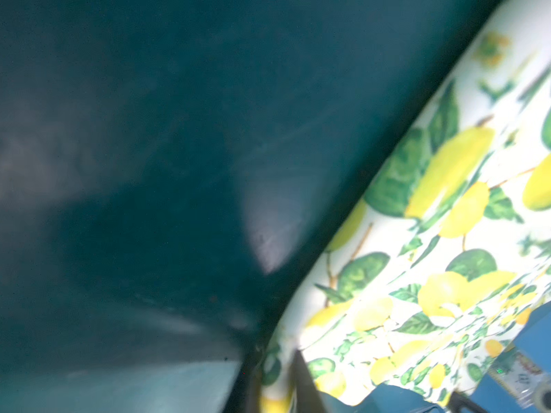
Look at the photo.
depth of the spot at pixel (433, 394)
Options: 13.9 centimeters | 38.5 centimeters | 23.2 centimeters
23.2 centimeters
Please tell me whether the spot at pixel (541, 194) or the spot at pixel (71, 15) is farther from the camera.
Options: the spot at pixel (541, 194) | the spot at pixel (71, 15)
the spot at pixel (541, 194)
So is the spot at pixel (159, 368) further from the camera than 5 centimeters, would you say?
Options: No | Yes
Yes
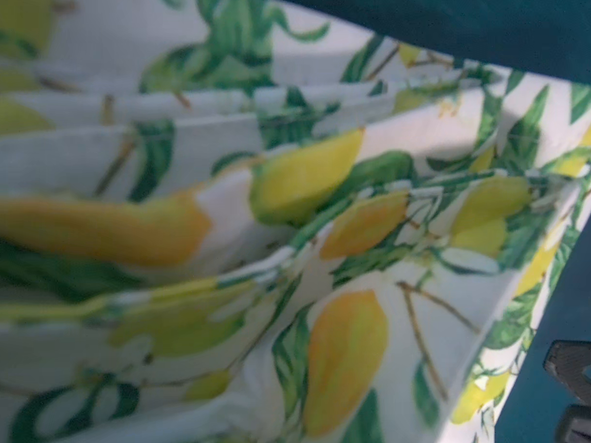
depth of the spot at pixel (382, 240)
Options: 5.0 centimeters | 7.9 centimeters
7.9 centimeters
Please tell me whether the spot at pixel (7, 118) or the spot at pixel (481, 93) is farther from the camera.
Options: the spot at pixel (7, 118) | the spot at pixel (481, 93)
the spot at pixel (481, 93)
So is the spot at pixel (265, 116) further from the camera than 3 centimeters, would you say?
Options: Yes | No
Yes
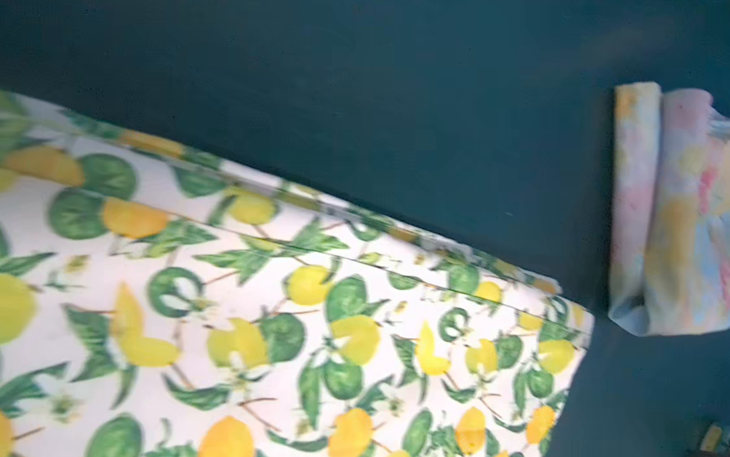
depth of the spot at pixel (611, 206)
Options: 57.4 centimeters | 31.7 centimeters
31.7 centimeters
Please tell me whether the spot at pixel (94, 4) or the spot at pixel (670, 50) is farther from the camera.
Options: the spot at pixel (670, 50) | the spot at pixel (94, 4)
the spot at pixel (670, 50)
So is the spot at pixel (373, 41) further from the camera than 10 centimeters, would you say?
Options: No | Yes
Yes
